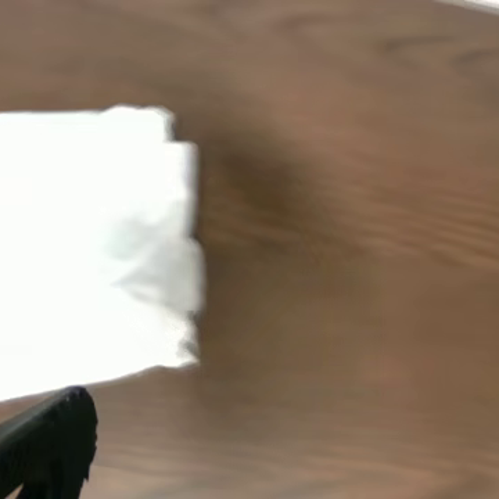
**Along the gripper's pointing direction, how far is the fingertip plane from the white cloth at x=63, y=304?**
184 mm more.

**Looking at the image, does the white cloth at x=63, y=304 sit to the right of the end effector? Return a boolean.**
false

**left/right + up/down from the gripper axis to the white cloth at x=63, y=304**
Go 160 mm left and 94 mm down.

